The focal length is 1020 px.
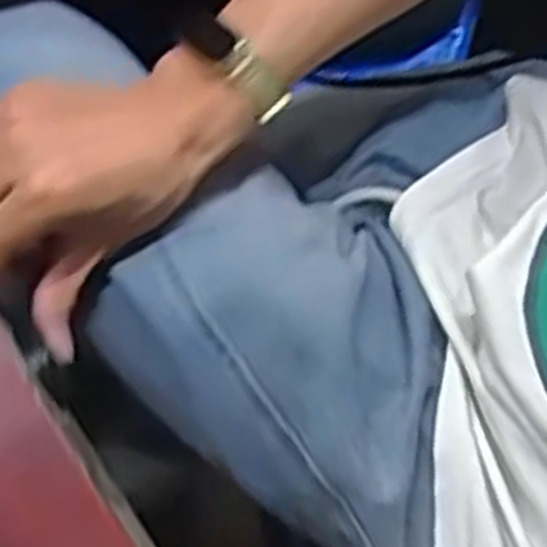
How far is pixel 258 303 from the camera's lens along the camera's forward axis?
48.8 cm

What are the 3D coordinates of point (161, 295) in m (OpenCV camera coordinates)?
(-0.058, 0.011, 0.525)

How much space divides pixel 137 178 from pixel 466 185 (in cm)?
19.5

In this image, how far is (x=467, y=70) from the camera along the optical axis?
641mm

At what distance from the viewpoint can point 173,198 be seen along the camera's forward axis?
0.503m

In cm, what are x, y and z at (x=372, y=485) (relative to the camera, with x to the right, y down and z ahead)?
(4.7, 10.2, 49.7)

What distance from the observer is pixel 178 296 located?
0.512 meters

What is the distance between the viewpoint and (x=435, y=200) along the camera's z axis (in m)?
0.564

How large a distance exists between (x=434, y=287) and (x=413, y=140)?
11.1 cm

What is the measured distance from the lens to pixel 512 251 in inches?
18.68

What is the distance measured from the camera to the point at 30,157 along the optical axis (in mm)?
459

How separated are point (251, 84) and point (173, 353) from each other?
146mm

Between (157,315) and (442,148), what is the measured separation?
194 millimetres

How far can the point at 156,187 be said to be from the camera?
48.9 centimetres

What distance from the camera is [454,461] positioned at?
49.6 centimetres

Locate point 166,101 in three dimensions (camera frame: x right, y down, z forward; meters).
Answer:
(-0.053, -0.085, 0.500)

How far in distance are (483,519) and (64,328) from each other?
0.730ft
